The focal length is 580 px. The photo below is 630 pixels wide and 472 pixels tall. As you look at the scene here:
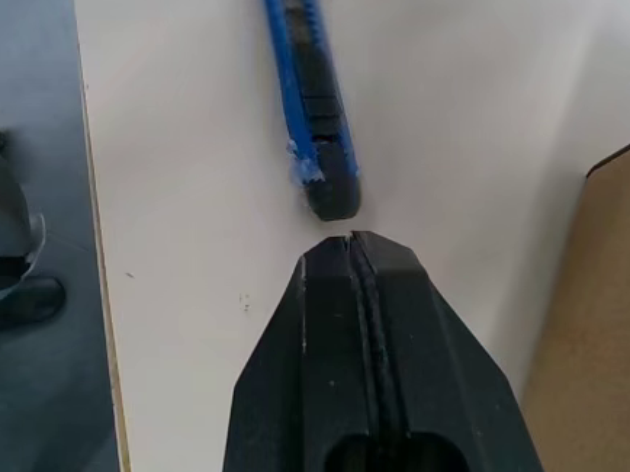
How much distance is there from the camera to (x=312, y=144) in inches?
5.43

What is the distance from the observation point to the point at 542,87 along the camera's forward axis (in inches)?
6.58

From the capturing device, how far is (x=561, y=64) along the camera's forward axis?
0.172m

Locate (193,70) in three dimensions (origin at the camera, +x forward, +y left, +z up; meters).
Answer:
(0.146, 0.031, 0.043)

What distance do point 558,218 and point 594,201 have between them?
0.034 ft

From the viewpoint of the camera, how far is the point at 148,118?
0.140m

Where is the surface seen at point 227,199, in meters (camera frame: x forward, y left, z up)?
(0.138, 0.021, 0.009)

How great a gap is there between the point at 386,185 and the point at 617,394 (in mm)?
69

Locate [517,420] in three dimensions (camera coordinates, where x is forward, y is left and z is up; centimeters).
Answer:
(6.2, -2.2, -2.0)

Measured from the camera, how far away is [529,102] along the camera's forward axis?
0.164 m

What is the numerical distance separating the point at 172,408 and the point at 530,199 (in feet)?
0.344

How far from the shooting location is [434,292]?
0.075m

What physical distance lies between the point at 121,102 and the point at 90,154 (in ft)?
0.051

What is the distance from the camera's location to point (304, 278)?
77mm

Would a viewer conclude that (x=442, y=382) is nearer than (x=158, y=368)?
Yes

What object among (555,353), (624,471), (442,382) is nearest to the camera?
(442,382)

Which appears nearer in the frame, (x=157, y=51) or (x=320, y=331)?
(x=320, y=331)

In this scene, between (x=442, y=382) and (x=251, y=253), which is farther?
(x=251, y=253)

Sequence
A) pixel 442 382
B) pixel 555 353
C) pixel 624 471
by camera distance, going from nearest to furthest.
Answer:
pixel 442 382 < pixel 624 471 < pixel 555 353

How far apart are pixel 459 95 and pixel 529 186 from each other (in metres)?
0.032

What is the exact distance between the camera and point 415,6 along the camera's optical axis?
16.6cm

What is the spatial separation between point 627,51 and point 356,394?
17.0 centimetres

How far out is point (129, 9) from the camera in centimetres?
14.8
